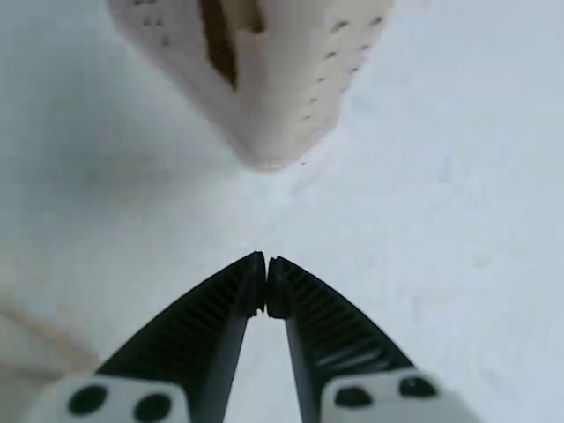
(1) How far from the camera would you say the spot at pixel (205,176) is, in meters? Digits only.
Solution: 0.227
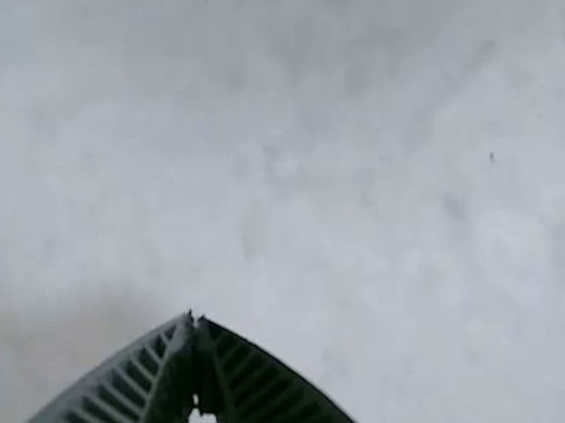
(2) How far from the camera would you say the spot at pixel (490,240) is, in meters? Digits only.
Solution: 0.148
